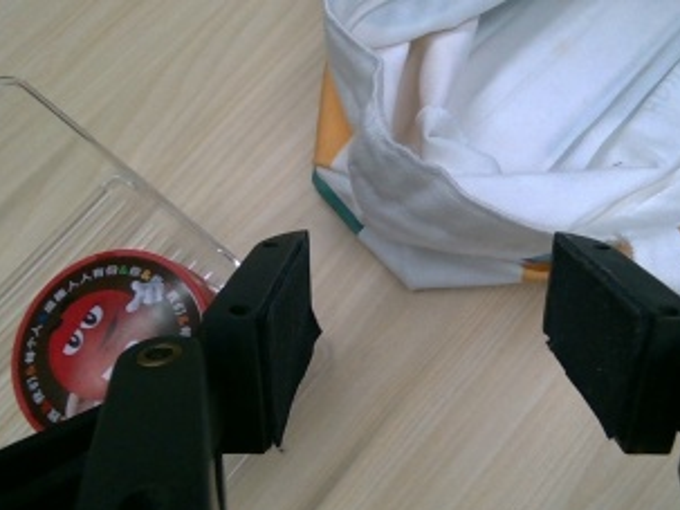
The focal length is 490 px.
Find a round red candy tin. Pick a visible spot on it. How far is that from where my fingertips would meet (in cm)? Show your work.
Where the fingertips would meet: pixel (440, 278), depth ≈ 11.2 cm
Round red candy tin: pixel (124, 297), depth ≈ 15.4 cm
Ahead = object depth - fingertip depth = 15.4 - 11.2 = 4.2 cm
Right of the fingertips ≈ -9.7 cm
Down from the fingertips ≈ 0.7 cm
Total distance = √(ahead² + right² + down²) = √(4.2² + (-9.7)² + 0.7²) = 10.6 cm
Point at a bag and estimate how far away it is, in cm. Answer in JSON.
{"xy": [609, 120], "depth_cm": 24.2}
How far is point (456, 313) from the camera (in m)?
0.232
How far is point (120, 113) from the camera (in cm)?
26.4
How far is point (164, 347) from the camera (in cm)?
7.4
